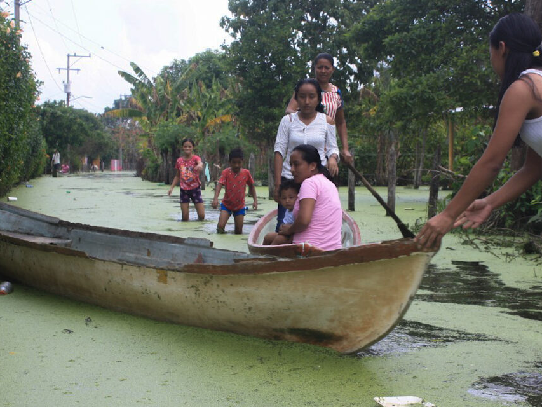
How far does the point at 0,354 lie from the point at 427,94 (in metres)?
10.4

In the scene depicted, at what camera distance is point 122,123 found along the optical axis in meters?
69.7

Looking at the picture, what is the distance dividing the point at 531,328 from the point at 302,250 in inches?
52.7

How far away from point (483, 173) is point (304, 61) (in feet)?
54.4

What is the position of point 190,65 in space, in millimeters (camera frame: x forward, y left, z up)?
(29193, 3811, 6555)

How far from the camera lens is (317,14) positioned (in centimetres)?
1949

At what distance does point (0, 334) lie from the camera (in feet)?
10.5

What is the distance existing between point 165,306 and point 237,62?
52.2 ft

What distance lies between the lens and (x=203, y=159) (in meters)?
22.4

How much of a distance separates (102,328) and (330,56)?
2774 mm

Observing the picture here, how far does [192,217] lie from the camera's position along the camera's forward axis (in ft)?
32.3

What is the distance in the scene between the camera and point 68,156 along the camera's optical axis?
139 feet

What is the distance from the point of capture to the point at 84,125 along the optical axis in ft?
128

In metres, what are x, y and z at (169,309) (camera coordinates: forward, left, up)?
(3.24, 0.53, -0.56)

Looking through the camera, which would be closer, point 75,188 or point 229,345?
point 229,345

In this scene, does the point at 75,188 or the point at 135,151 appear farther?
the point at 135,151

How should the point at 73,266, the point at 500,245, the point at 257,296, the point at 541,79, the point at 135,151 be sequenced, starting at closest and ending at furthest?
the point at 541,79 → the point at 257,296 → the point at 73,266 → the point at 500,245 → the point at 135,151

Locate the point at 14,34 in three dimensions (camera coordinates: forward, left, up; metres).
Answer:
(11.26, 4.68, 3.08)

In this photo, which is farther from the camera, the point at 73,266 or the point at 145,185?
the point at 145,185

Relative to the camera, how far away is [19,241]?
4.04m

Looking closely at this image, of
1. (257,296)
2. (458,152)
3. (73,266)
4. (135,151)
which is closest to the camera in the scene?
(257,296)

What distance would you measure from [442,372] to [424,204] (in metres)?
11.4

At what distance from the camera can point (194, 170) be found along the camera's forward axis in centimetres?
878
